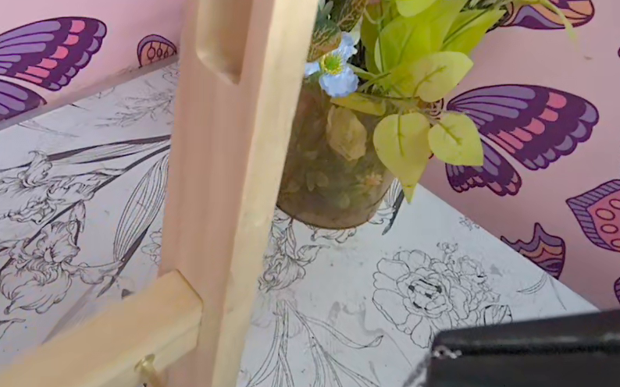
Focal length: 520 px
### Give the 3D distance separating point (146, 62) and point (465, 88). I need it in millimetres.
418 millimetres

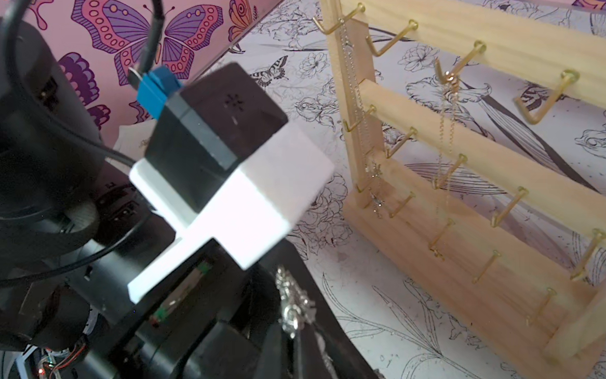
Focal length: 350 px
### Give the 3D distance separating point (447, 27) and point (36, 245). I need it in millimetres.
226 millimetres

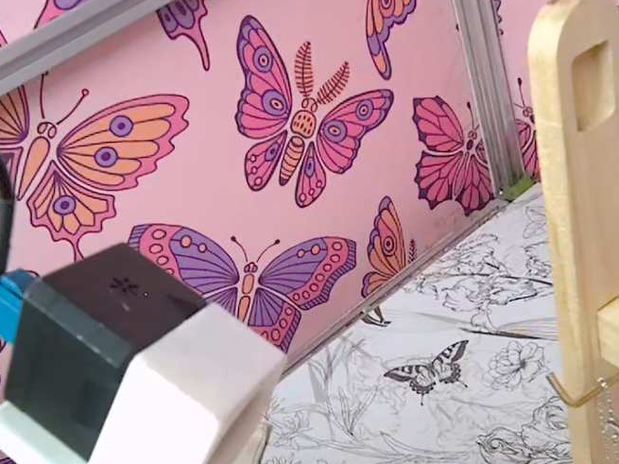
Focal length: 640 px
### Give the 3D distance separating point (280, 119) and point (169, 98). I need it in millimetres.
130 millimetres

